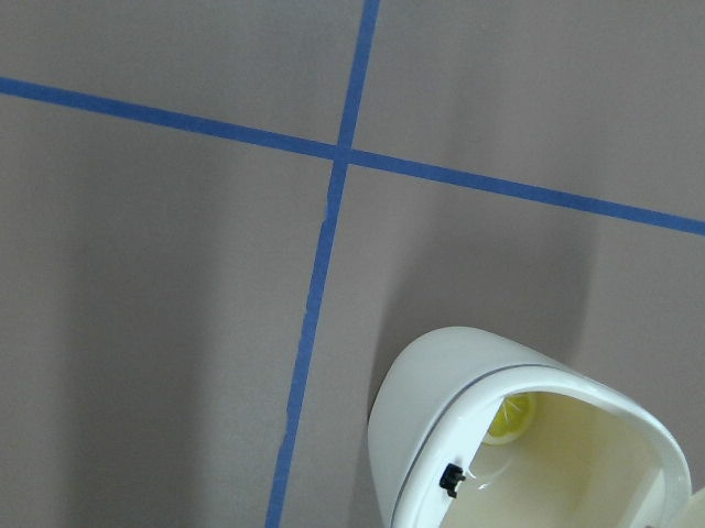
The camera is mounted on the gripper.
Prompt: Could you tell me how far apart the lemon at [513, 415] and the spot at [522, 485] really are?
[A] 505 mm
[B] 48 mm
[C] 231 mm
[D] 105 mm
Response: [B] 48 mm

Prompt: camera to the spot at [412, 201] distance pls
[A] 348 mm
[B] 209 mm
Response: [A] 348 mm

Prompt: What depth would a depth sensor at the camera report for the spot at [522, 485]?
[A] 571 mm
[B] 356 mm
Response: [B] 356 mm

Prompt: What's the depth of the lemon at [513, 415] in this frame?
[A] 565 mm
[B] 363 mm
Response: [B] 363 mm

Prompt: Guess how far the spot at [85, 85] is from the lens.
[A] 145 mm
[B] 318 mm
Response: [B] 318 mm

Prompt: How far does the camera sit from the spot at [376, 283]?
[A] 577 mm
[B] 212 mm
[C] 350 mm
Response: [C] 350 mm

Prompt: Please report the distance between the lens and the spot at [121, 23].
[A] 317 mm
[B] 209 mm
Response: [A] 317 mm

